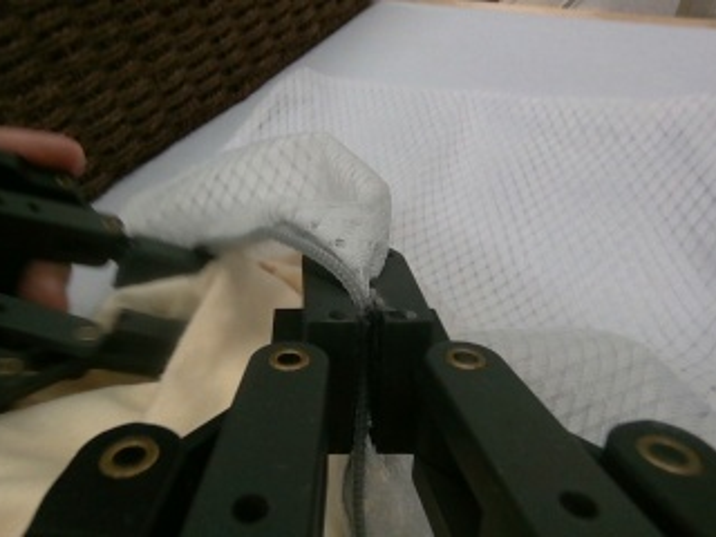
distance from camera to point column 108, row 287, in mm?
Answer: 245mm.
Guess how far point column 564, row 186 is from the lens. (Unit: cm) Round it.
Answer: 25cm.
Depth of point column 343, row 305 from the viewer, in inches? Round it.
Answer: 3in.
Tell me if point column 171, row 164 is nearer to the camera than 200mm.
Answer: No.
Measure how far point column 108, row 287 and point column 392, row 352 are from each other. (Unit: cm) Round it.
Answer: 21cm.
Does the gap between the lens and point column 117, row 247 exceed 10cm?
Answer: Yes.
